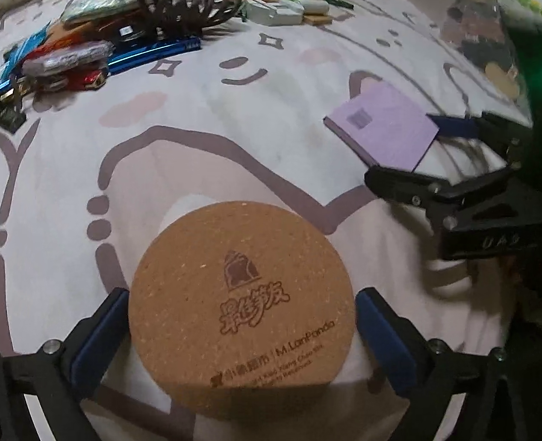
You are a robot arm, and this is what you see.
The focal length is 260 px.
> How far does the spot at pixel 353,394 lie from the point of view of this shot?
~9.8 cm
> How far does the round cork coaster at 241,307 lie from the point of view of this shot?
~9.8 cm
> How far does the spot at pixel 130,173 lie from the point of view of this shot?
~12.6 cm
> How far does the spot at pixel 67,238 lie from the point of view of this shot?
~10.5 cm
> How far does the spot at pixel 232,157 lie from the point of view of this shot?
~13.8 cm
